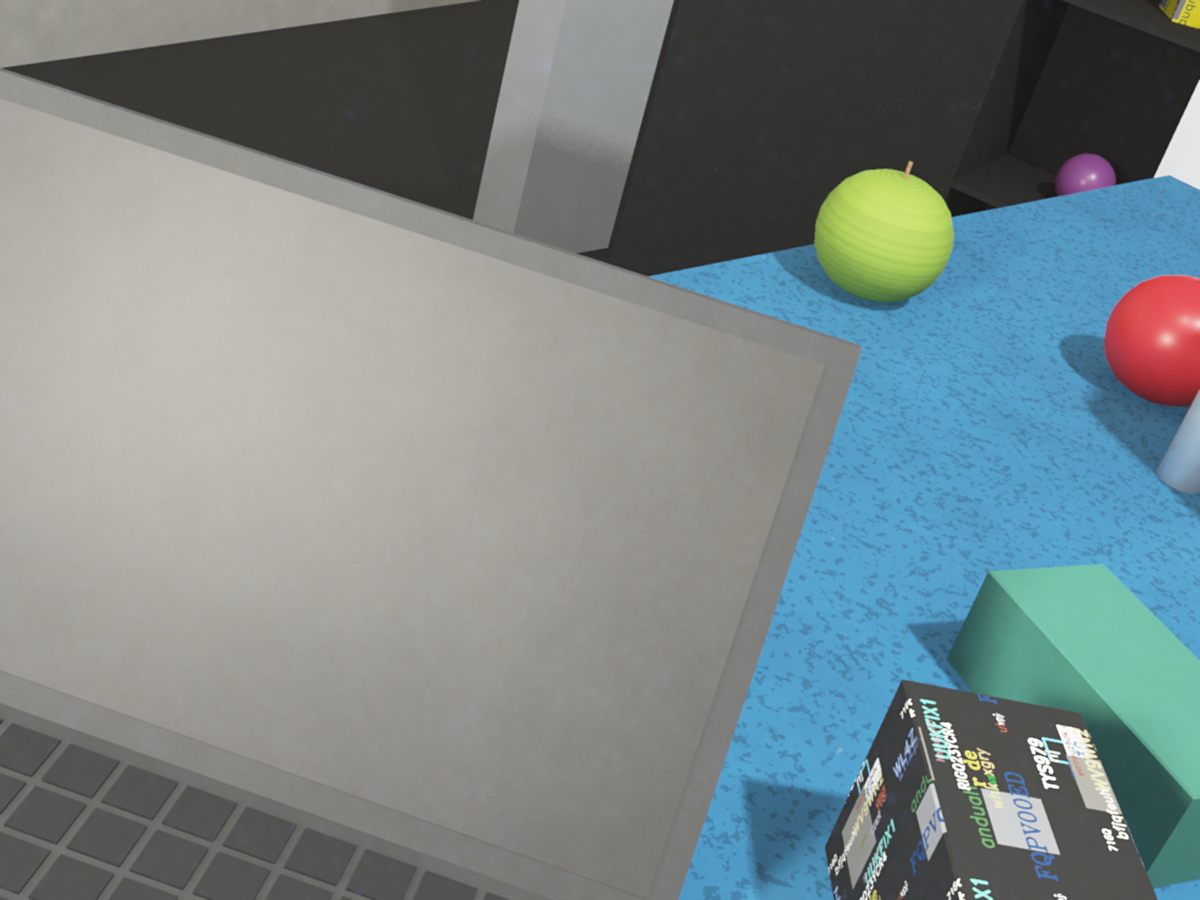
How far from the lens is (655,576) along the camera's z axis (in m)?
0.43

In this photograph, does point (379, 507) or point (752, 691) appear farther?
point (752, 691)

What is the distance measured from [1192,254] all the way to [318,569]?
35.67 inches

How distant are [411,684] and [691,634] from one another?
0.09m

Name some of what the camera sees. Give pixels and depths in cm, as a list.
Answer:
- block (1107,680): 53.4 cm

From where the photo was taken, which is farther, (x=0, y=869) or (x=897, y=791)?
(x=897, y=791)

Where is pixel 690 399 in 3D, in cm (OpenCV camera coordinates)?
(2.7, -1.5, 43.0)

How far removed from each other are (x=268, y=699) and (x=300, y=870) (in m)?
0.05

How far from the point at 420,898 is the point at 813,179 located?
1306 mm

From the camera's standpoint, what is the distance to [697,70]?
1491 mm

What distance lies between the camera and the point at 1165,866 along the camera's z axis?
510 mm

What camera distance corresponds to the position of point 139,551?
44.2cm

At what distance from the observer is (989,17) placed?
1.58 metres

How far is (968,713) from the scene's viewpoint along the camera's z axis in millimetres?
448

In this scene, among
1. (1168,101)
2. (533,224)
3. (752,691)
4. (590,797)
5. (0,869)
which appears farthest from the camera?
(533,224)

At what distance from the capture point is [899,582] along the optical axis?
645 mm

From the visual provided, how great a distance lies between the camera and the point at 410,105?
3.50 metres

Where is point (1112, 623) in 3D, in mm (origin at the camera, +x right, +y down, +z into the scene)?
(200, 68, 568)
